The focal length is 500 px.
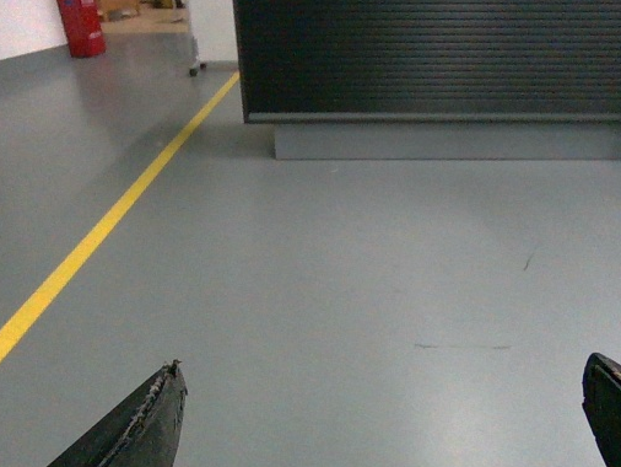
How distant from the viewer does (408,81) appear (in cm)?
167.2

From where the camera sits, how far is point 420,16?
1590mm

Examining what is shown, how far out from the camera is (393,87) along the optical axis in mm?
1682

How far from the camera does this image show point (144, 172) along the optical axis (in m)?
1.830

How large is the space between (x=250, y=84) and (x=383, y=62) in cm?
44.8

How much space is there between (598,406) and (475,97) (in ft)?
5.710

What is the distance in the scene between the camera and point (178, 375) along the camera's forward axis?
0.323 ft

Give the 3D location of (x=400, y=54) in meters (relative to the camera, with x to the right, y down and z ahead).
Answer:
(0.295, -0.584, 1.639)

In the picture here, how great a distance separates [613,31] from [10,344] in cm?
188.1

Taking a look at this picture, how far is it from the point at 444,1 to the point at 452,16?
50 mm

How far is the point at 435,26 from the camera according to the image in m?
1.600

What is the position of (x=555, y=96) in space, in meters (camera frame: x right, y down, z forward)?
(0.831, -0.466, 1.663)

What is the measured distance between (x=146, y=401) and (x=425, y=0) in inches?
67.44

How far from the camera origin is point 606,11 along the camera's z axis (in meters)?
1.550

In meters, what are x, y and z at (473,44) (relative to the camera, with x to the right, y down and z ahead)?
(0.528, -0.612, 1.614)

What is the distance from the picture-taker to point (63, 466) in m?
0.073

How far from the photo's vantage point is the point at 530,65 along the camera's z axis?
1.627m
